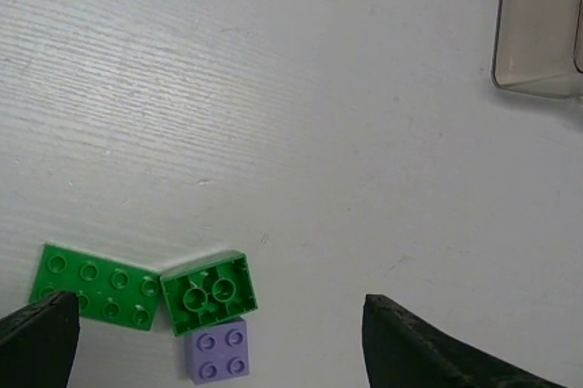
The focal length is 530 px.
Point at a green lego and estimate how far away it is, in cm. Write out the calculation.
Position in the image: (118, 293)
Edges: (38, 272), (157, 305)
Size in the image = √((157 - 38)² + (305 - 272)²) = 123 px
Real size ≈ 6.2 cm
Distance = focal length × real size / size in the image = 530 × 6.2 / 123 = 26.7 cm
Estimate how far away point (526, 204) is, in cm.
37.8
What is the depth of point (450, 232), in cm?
35.8
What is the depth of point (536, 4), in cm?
35.6
